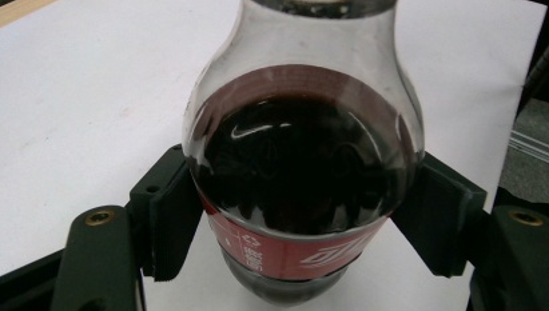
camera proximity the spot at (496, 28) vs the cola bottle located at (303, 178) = The cola bottle located at (303, 178).
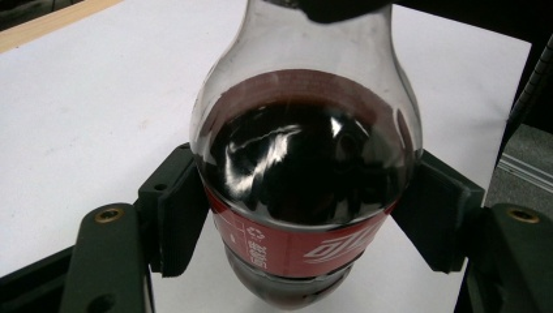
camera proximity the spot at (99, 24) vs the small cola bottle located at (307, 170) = The small cola bottle located at (307, 170).
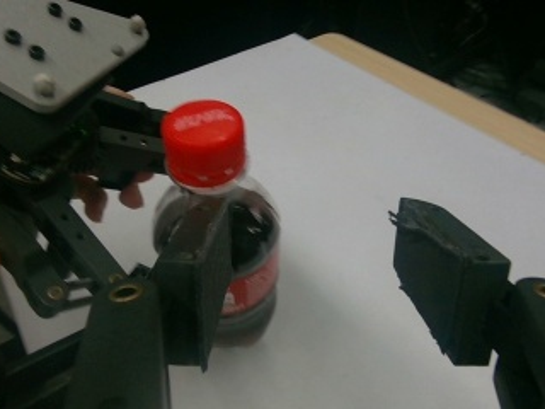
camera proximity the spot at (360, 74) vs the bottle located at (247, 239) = The bottle located at (247, 239).
